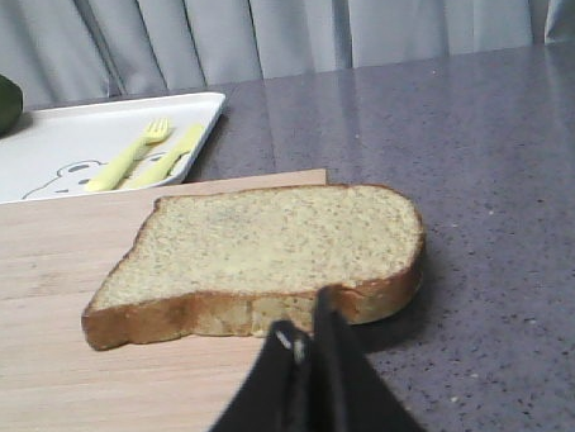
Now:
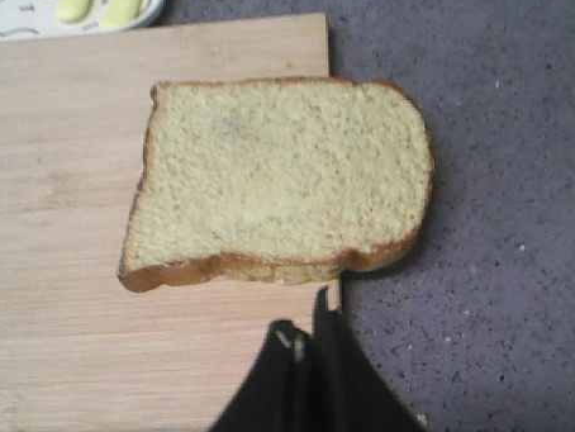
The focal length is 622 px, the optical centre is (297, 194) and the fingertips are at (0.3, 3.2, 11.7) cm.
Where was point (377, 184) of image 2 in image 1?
[365, 243]
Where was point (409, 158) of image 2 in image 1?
[398, 227]
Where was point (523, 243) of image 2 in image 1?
[534, 318]
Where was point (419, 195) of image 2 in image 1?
[409, 248]
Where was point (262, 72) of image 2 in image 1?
[261, 186]
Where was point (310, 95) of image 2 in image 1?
[304, 195]
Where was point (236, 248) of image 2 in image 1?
[212, 288]
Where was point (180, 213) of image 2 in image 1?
[160, 270]
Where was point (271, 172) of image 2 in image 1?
[259, 240]
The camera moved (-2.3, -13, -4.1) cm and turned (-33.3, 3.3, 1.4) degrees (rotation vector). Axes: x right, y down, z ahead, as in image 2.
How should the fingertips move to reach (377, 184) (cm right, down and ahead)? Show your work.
Same point in image 1: (365, 243)
Lens distortion: small
Corrected for the turn = (365, 243) rotated by (33.3, -3.3, -1.4) degrees = (331, -149)
Parallax in y = -149 − 184 = -333 px
Pixels from centre = -149 − 194 = -343 px
Depth = (focal length × move down − pixels from centre × move ahead) / parallax = (622 × (-13) − (-343) × (-4.1)) / (-333) = (-8086 − 1406.3) / (-333) = -9492.3 / (-333) = 28.5 cm
Right of the camera = (x − centre x) × depth / focal length = (377 − 297) × 28.5 / 622 = 3.7 cm
Down from the camera = (y − centre y) × depth / focal length = (184 − 194) × 28.5 / 622 = -0.5 cm
From the fingertips = (right, down, depth) − fingertips = (3.7, -0.5, 28.5) − (0.3, 3.2, 11.7) = (3.4, -3.7, 16.8) cm
Between the fingers? no
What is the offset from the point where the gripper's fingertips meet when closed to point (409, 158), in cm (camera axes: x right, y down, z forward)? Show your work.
Same point in image 1: (398, 227)
Lens distortion: small
Corrected for the turn = (398, 227) rotated by (33.3, -3.3, -1.4) degrees = (369, -170)
Parallax in y = -170 − 158 = -328 px
Pixels from centre = -170 − 194 = -364 px
Depth = (focal length × move down − pixels from centre × move ahead) / parallax = (622 × (-13) − (-364) × (-4.1)) / (-328) = (-8086 − 1492.4) / (-328) = -9578.4 / (-328) = 29.2 cm
Right of the camera = (x − centre x) × depth / focal length = (409 − 297) × 29.2 / 622 = 5.3 cm
Down from the camera = (y − centre y) × depth / focal length = (158 − 194) × 29.2 / 622 = -1.7 cm
From the fingertips = (right, down, depth) − fingertips = (5.3, -1.7, 29.2) − (0.3, 3.2, 11.7) = (5.0, -4.9, 17.5) cm
Between the fingers? no
